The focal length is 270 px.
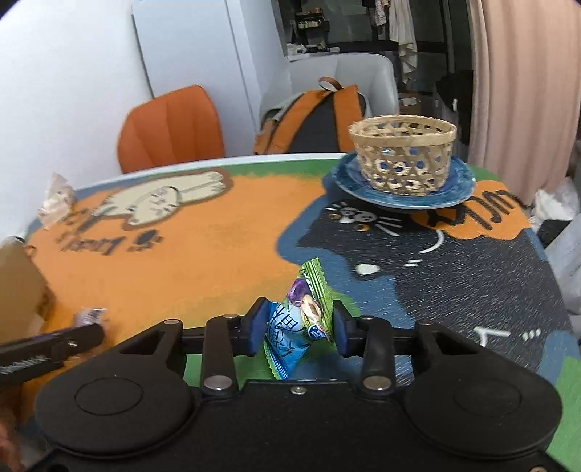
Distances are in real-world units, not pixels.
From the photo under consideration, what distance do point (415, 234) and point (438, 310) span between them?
8.9 centimetres

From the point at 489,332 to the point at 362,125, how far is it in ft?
0.816

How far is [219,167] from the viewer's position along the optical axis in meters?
0.455

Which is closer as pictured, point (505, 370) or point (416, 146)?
point (505, 370)

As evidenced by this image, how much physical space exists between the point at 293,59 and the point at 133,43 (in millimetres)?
959

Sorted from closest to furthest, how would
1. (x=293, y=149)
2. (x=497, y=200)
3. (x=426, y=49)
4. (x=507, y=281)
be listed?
(x=507, y=281)
(x=497, y=200)
(x=293, y=149)
(x=426, y=49)

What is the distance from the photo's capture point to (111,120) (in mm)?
850

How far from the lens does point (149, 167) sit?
98.8 cm

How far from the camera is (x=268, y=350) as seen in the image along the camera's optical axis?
128mm

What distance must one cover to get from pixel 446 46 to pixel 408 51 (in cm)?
81.1

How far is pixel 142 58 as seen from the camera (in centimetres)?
90.6

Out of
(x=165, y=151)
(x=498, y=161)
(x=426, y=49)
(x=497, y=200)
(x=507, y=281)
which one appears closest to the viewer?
(x=507, y=281)

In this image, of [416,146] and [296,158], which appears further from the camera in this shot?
[296,158]

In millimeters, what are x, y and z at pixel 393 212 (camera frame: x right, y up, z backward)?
(99, 28, -270)

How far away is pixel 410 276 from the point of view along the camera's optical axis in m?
0.201

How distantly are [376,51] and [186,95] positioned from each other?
2.387 m

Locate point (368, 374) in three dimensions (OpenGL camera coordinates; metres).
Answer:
(0.018, -0.034, -0.061)

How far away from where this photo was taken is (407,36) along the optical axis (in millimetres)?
1610

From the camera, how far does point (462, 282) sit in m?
0.185

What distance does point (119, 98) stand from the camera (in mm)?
860

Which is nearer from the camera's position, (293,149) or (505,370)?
(505,370)

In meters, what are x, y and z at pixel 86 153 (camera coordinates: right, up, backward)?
(-0.816, 0.333, -0.771)

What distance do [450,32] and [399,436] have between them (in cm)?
314.0
